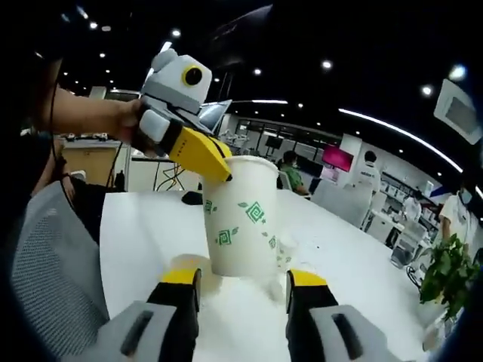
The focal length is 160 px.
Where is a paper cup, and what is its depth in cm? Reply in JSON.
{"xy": [238, 205], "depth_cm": 10.6}
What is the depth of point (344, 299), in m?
0.275
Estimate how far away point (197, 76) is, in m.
0.142
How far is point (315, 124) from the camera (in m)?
4.694
